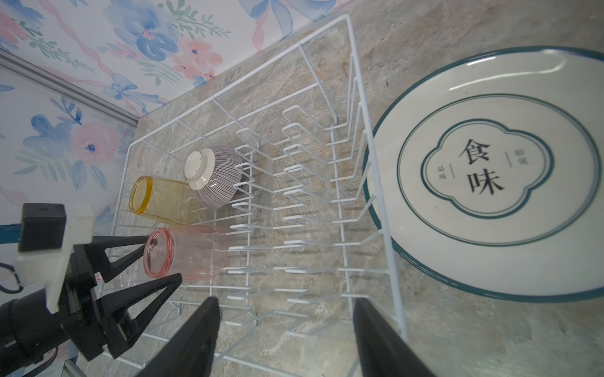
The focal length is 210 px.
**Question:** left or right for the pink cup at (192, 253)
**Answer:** Left

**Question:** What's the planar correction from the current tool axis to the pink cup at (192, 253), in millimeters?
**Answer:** Left 128 mm; down 123 mm

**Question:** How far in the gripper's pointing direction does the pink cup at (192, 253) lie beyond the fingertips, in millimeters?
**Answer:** 168 mm

